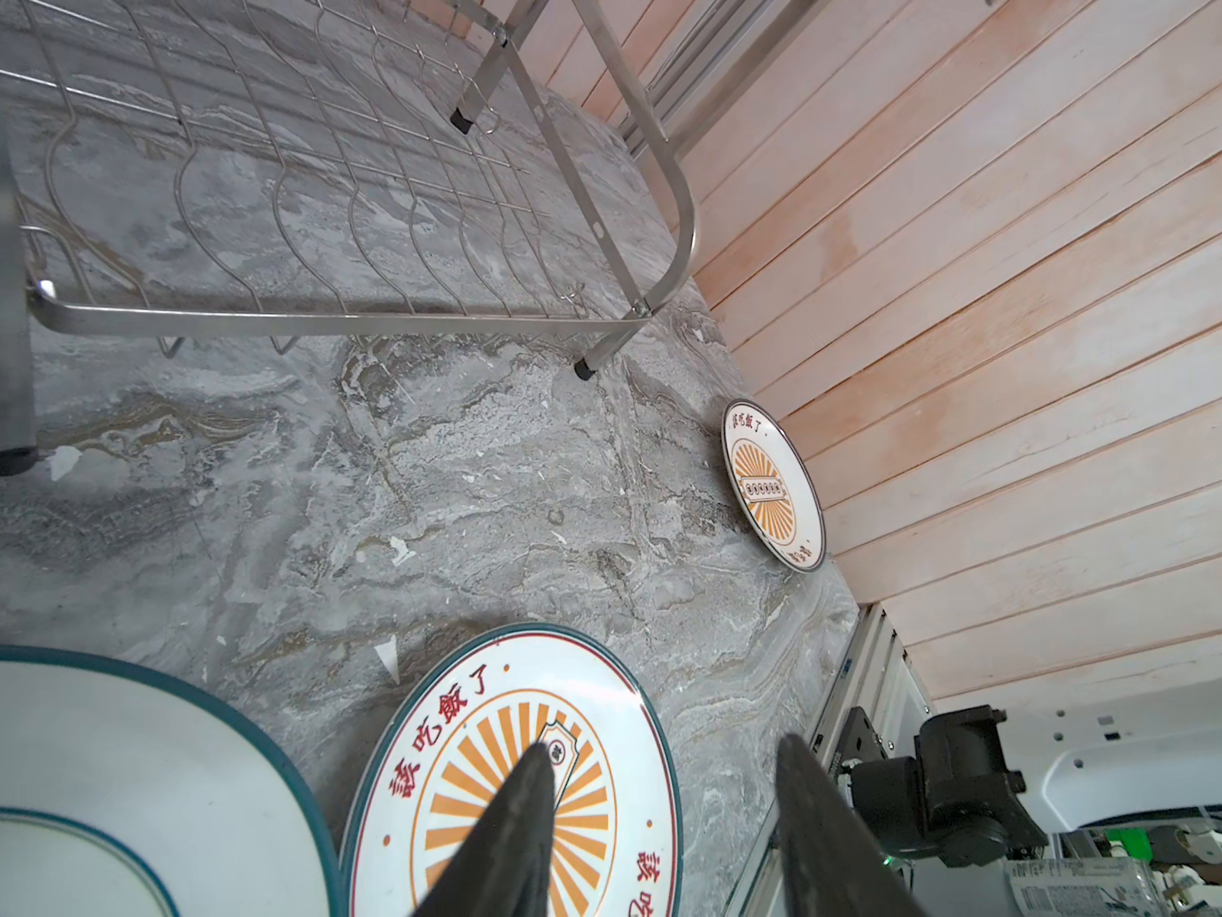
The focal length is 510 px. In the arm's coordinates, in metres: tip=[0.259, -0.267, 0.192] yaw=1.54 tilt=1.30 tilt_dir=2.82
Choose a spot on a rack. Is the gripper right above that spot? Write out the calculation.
Rack: at (295, 160)
Spot straight below the gripper: (349, 846)
Gap right in the picture: about -0.143 m
Gap up in the picture: about 0.299 m
Picture right, in the arm's axes = (cos(yaw), sin(yaw)) = (cos(1.54), sin(1.54)) = (0.031, 1.000)
Picture up, in the arm's axes = (-sin(yaw), cos(yaw)) = (-1.000, 0.031)
Move = gap right * picture right + gap up * picture up = -0.143 * (0.031, 1.000) + 0.299 * (-1.000, 0.031) = (-0.303, -0.134) m
Goal = tip + move = (0.259, -0.267) + (-0.303, -0.134) = (-0.044, -0.401) m
Distance to move = sqrt((-0.303)^2 + (-0.134)^2) = 0.331 m
Lined up (within 0.02 m)? 0.331 >= 0.02, so no
